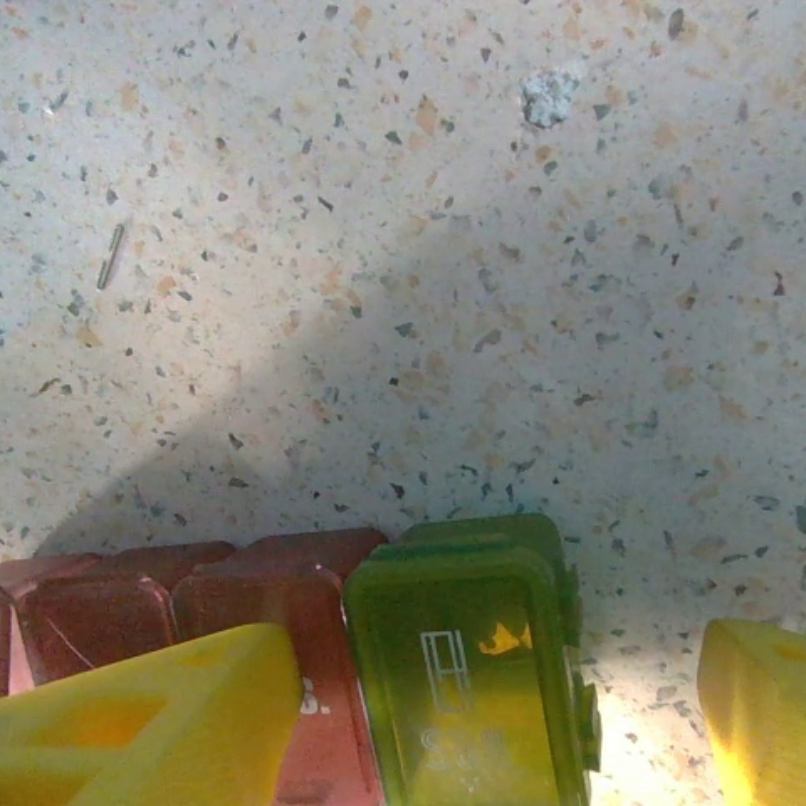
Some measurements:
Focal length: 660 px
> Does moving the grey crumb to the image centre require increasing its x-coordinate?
No
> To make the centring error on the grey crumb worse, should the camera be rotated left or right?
Left
